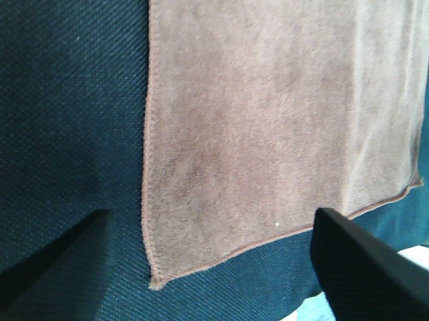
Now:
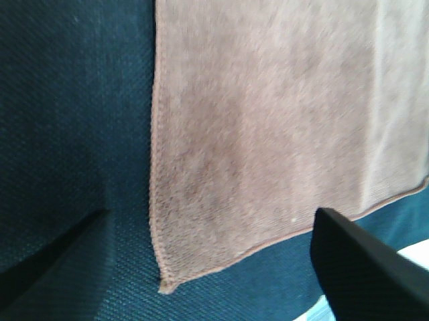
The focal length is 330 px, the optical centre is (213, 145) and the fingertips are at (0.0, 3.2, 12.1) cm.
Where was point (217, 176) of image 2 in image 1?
[205, 181]
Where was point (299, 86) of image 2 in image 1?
[282, 99]
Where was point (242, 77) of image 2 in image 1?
[228, 91]
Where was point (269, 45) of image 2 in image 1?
[253, 62]
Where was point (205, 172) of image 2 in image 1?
[194, 177]
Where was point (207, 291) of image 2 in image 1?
[194, 288]
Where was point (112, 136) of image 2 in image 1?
[109, 142]
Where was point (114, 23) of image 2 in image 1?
[112, 42]
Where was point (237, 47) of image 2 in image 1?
[224, 63]
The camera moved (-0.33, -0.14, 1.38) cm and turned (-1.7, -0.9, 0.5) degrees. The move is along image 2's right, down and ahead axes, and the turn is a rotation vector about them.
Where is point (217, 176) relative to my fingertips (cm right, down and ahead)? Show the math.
Match in image 1: (205, 181)
Lens distortion: small
With the camera's turn undone = (205, 181) rotated by (1.7, 0.9, -0.5) degrees = (210, 171)
Shift in x = 210 - 217 = -7 px, too small to triangulate
Depth: about 16.1 cm
Right of the camera = (x - centre x) * depth / focal length = (217 - 213) * 16.1 / 330 = 0.2 cm
Down from the camera = (y - centre y) * depth / focal length = (176 - 145) * 16.1 / 330 = 1.5 cm
Offset = (right, down, depth) - fingertips = (0.2, 1.5, 16.1) - (0.0, 3.2, 12.1) = (0.2, -1.7, 4.0) cm
Would the fingertips close on that exact spot? no
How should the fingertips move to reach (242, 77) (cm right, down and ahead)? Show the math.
Match in image 1: (228, 91)
Lens distortion: small
With the camera's turn undone = (228, 91) rotated by (1.7, 0.9, -0.5) degrees = (233, 81)
Shift in x = 233 - 242 = -9 px, too small to triangulate
Depth: about 16.2 cm
Right of the camera = (x - centre x) * depth / focal length = (242 - 213) * 16.2 / 330 = 1.4 cm
Down from the camera = (y - centre y) * depth / focal length = (77 - 145) * 16.2 / 330 = -3.3 cm
Offset = (right, down, depth) - fingertips = (1.4, -3.3, 16.2) - (0.0, 3.2, 12.1) = (1.4, -6.5, 4.1) cm
Would the fingertips close on that exact spot? no
